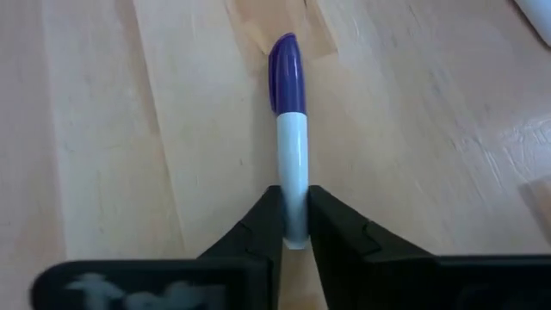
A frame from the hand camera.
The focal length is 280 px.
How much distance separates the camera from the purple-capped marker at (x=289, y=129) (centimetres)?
10.1
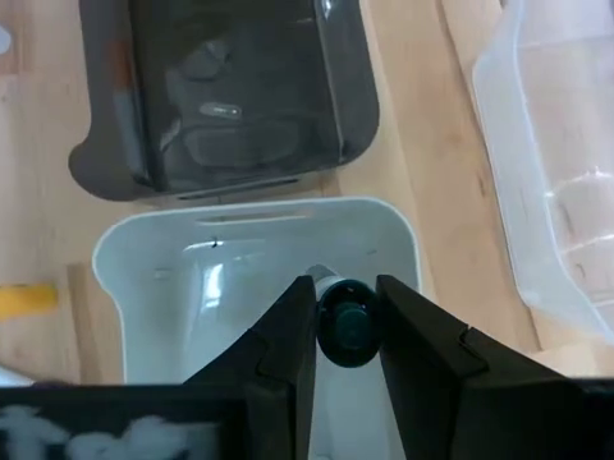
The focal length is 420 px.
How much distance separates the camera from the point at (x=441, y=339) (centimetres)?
7.4
